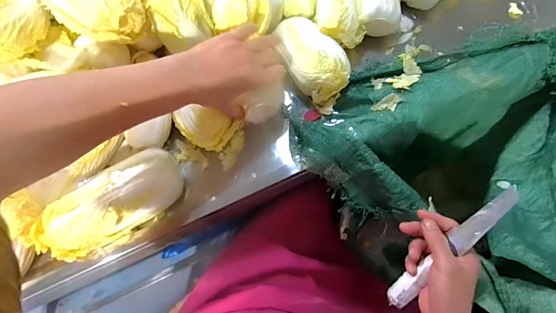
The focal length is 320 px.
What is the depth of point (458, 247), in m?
0.373
